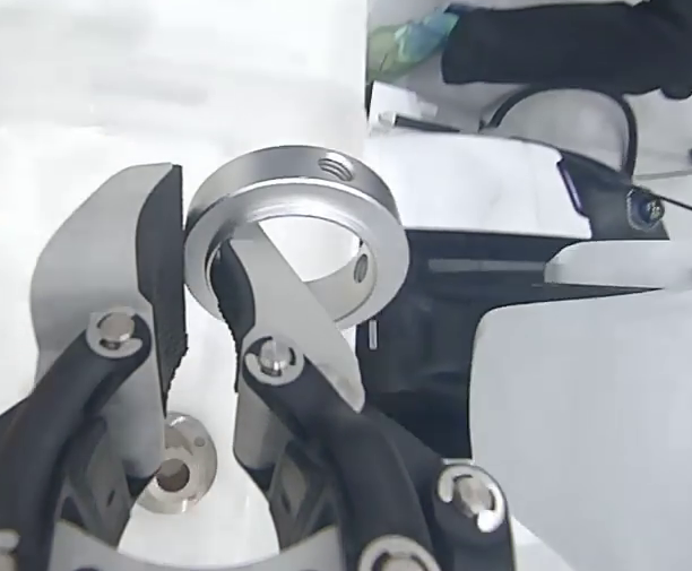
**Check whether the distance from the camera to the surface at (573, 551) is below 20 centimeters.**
No

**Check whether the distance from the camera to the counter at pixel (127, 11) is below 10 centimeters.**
No

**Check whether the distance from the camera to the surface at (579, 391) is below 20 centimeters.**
No

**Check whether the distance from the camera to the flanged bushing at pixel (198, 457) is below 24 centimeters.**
No

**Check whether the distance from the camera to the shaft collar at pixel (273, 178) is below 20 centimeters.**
Yes

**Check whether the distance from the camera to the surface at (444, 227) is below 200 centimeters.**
Yes

